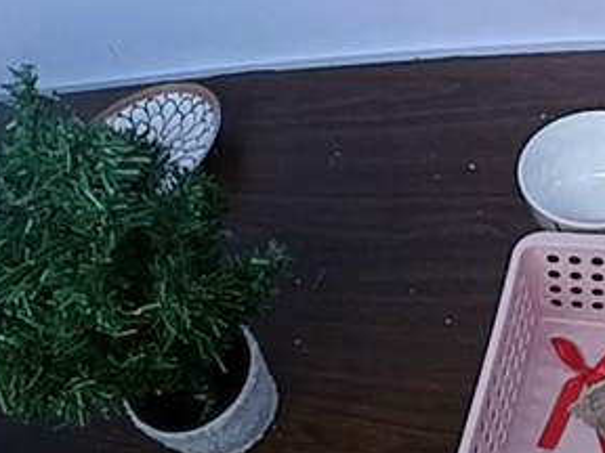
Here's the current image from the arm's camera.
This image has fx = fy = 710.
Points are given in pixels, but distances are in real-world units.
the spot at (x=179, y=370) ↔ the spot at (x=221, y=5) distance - 54.3 cm
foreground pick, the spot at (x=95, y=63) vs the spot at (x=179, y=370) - the spot at (x=179, y=370)
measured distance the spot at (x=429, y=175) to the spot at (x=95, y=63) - 55.6 cm
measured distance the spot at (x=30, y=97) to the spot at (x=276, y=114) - 43.1 cm
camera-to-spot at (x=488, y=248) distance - 55.2 cm
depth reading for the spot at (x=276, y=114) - 76.4 cm
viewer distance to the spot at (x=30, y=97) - 35.2 cm
